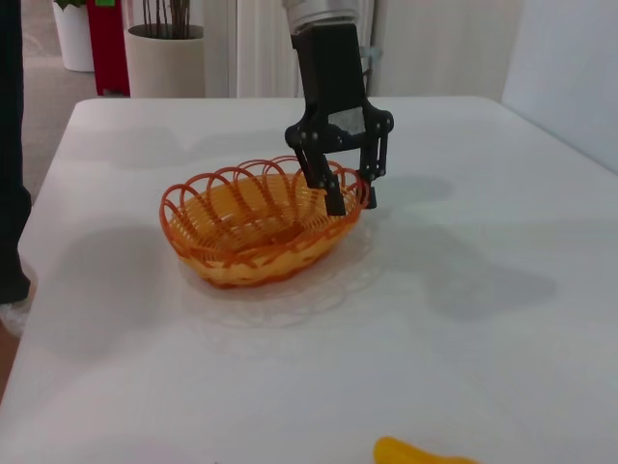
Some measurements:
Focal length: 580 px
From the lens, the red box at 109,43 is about 267.5 cm away.
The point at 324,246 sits 43.3 cm from the camera.
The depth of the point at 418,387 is 34.6 cm.
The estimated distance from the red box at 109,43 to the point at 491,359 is 269.7 cm.
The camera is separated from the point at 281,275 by 43.2 cm.
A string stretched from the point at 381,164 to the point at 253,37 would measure 138.8 cm.
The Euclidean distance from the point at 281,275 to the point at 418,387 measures 13.5 cm.
